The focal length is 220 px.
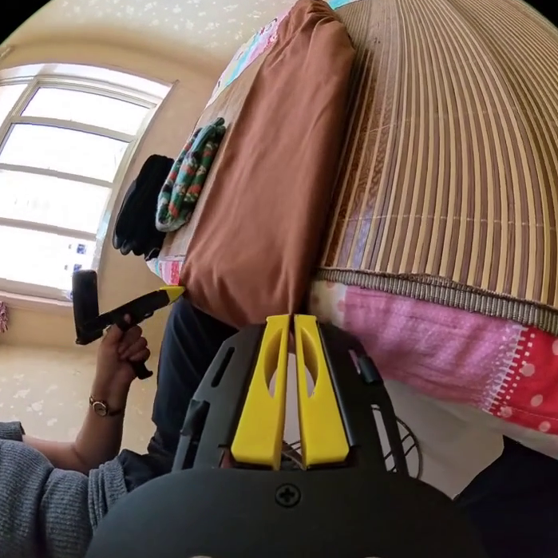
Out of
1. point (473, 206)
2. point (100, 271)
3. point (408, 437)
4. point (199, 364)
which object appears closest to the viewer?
point (473, 206)

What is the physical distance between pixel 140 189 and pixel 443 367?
83.1cm

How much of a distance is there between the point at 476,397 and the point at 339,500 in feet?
0.333

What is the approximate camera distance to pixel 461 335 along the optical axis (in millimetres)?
83

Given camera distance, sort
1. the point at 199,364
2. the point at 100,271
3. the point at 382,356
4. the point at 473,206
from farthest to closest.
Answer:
the point at 100,271 → the point at 199,364 → the point at 382,356 → the point at 473,206

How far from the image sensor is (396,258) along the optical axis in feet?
0.377

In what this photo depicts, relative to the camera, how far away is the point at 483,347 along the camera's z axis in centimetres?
7.5

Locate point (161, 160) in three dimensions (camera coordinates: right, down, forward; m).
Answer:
(-0.384, -0.409, 0.656)

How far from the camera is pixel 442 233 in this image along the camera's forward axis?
0.097 metres

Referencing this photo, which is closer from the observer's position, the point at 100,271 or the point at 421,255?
the point at 421,255

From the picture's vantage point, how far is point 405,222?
0.115 m

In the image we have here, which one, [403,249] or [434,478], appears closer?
[403,249]

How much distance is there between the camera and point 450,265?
90 millimetres

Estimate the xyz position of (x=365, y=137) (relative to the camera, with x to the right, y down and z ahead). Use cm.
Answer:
(6.6, -11.6, 15.8)

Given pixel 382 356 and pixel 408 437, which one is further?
pixel 408 437

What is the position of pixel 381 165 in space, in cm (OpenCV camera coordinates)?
(6.9, -8.1, 13.9)

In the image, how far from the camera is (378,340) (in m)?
0.123

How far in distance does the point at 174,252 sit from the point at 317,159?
0.462m

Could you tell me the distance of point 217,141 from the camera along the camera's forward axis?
47.9 cm

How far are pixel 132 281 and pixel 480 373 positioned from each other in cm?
157.9

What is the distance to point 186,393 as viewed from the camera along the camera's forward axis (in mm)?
316

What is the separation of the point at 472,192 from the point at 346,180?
0.093m

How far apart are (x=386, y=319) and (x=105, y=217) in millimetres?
1620
